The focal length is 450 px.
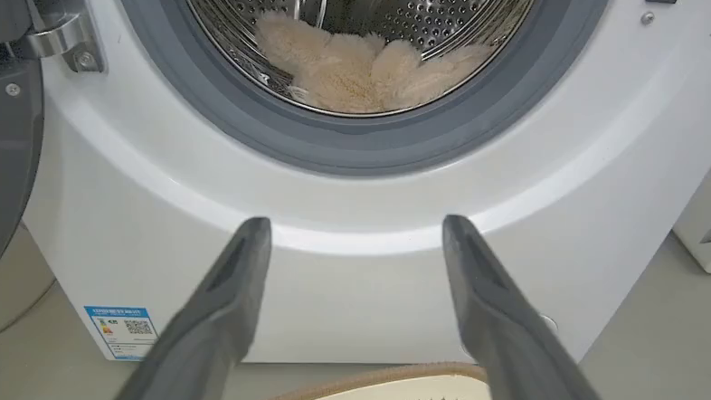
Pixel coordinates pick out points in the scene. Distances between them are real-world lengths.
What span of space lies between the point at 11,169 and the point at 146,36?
0.13 metres

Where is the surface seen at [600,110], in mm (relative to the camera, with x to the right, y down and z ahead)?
(200, -73, 356)

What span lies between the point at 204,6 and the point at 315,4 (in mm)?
270

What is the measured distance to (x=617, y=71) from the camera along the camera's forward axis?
1.101 ft

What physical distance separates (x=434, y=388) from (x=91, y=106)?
1.310ft

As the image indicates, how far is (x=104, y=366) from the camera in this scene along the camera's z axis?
58.6 centimetres

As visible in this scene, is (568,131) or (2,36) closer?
(2,36)

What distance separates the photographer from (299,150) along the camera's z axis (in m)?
0.38

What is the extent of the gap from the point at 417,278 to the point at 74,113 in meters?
0.34

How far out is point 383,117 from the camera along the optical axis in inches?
17.83

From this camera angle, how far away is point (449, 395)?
44.6 centimetres

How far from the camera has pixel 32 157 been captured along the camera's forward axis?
0.31 m

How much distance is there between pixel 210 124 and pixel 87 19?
0.361 ft

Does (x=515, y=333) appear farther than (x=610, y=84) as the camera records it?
No

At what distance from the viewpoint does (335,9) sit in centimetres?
66.2

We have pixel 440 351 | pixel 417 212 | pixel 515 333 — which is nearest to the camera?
pixel 515 333

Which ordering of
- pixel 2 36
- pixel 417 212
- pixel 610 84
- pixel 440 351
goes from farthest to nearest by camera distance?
pixel 440 351
pixel 417 212
pixel 610 84
pixel 2 36

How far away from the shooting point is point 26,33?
0.916 ft

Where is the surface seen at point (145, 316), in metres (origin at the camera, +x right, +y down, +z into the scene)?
(-0.236, 0.131, 0.499)

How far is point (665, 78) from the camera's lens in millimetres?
329

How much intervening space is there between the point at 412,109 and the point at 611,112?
0.18m

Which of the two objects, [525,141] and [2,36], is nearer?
[2,36]

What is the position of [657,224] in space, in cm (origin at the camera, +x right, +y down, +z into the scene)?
(28.6, 2.4, 40.9)
